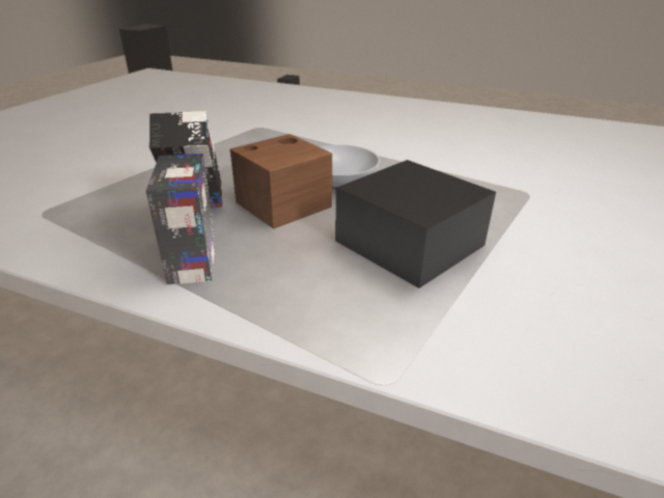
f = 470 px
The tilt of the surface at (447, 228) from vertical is 0°.
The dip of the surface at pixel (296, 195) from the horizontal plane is 90°.
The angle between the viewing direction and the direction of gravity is 57°.
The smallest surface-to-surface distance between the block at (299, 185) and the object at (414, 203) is 7 centimetres.
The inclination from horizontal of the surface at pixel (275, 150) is 0°.
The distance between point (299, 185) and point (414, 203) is 16 centimetres.
